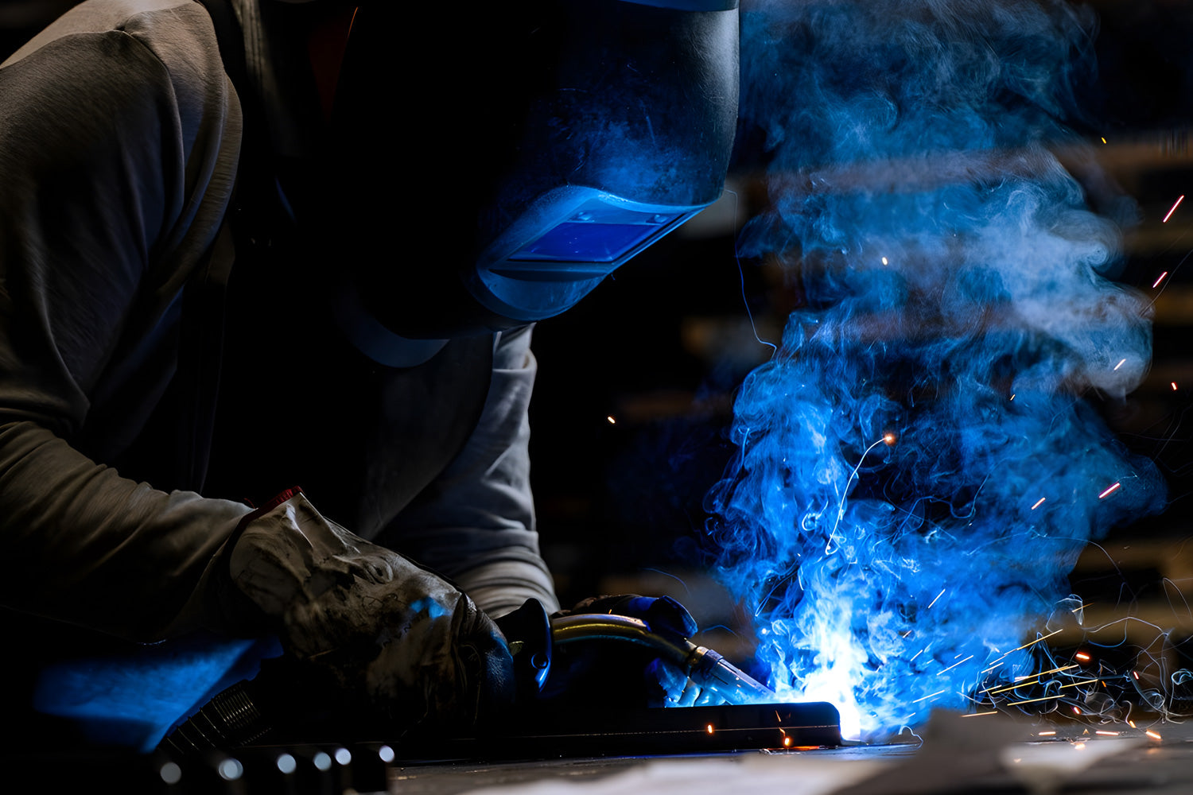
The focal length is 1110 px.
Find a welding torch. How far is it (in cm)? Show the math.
Pixel: (622, 630)
Opposite edges: (498, 623), (775, 692)
Apparent size = sqrt((775 - 498)^2 + (692 - 623)^2) = 285 px
True size: about 22.7 cm
Depth = focal length * true size / apparent size = 1110 * 22.7 / 285 = 88.4 cm
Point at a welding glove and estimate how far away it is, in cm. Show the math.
Pixel: (370, 620)
Opposite edges: (238, 529), (499, 711)
Apparent size = sqrt((499 - 238)^2 + (711 - 529)^2) = 318 px
True size: about 22.1 cm
Depth = focal length * true size / apparent size = 1110 * 22.1 / 318 = 77.1 cm
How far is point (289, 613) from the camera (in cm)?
76.2
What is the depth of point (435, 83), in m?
0.866
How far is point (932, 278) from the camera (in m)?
1.197
